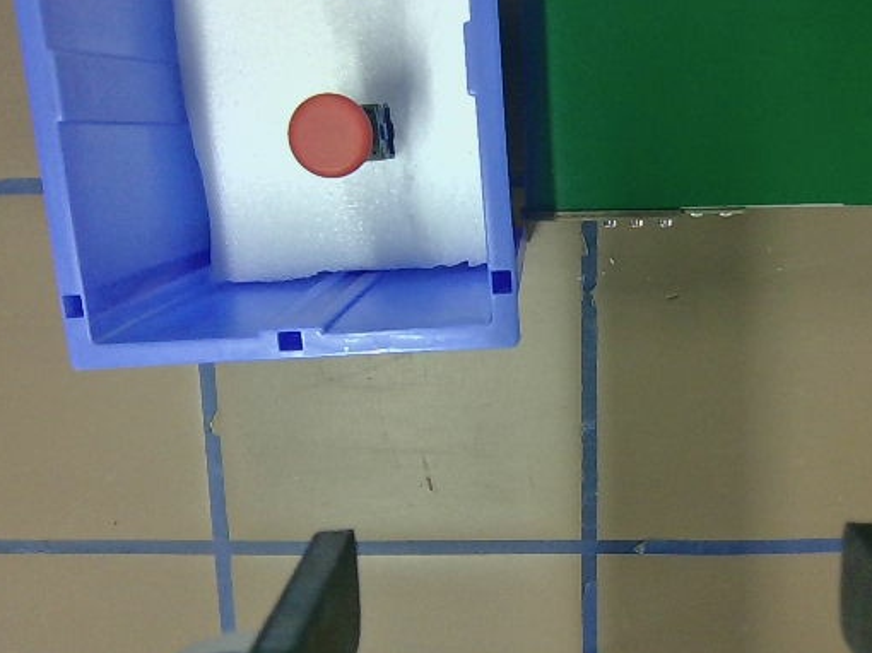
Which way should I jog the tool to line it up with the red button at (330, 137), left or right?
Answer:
left
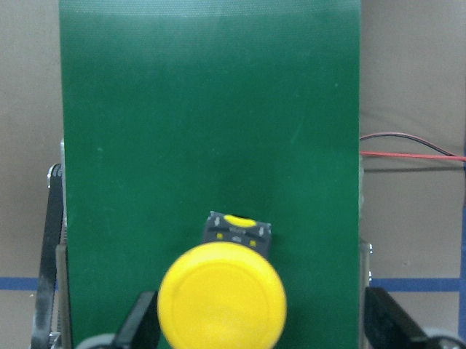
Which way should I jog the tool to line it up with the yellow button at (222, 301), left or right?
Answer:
left
